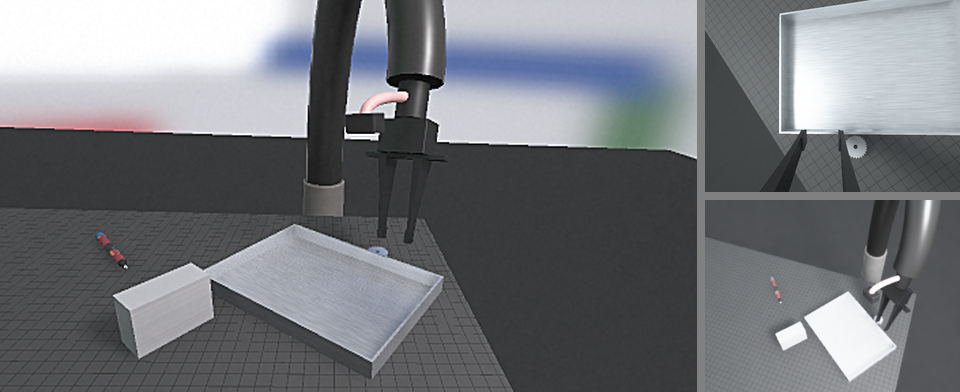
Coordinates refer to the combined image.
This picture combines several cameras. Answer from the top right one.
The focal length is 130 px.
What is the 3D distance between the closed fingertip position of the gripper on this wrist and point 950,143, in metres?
0.173

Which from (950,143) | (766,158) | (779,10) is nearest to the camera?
(950,143)

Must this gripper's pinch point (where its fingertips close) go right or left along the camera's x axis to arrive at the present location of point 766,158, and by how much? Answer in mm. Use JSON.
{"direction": "left", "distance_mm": 561}

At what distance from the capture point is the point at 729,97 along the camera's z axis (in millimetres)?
1198

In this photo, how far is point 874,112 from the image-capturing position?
0.187 m

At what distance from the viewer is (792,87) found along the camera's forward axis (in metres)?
0.210

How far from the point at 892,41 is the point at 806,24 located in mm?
140

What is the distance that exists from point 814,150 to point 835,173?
4.6cm

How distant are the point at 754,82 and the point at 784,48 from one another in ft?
0.267

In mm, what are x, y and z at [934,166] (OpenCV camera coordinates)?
(139, 96, 173)

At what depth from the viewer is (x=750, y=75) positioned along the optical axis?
0.744 ft

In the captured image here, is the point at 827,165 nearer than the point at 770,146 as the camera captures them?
Yes

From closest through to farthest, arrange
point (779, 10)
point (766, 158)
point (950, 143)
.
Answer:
point (950, 143) < point (779, 10) < point (766, 158)

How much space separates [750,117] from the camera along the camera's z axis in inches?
45.30

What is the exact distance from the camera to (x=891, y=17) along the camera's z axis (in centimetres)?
19.2

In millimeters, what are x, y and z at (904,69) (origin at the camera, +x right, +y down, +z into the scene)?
(104, -38, 184)

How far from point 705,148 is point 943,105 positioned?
5.779ft

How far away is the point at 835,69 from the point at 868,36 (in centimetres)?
7.1

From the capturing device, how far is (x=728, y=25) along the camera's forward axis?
0.241m

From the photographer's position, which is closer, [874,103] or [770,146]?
[874,103]

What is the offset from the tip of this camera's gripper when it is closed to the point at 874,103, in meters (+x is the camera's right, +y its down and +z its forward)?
(0.073, -0.034, 0.042)

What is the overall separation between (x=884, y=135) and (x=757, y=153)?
126.1 centimetres

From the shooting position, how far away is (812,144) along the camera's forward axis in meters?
0.201

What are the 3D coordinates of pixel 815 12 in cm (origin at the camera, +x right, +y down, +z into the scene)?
(-2.7, -12.8, 19.7)

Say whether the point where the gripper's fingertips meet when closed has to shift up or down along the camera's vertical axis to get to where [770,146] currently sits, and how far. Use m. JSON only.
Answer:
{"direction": "down", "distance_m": 0.386}

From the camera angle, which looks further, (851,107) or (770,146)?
(770,146)

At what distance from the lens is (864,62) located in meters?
0.194
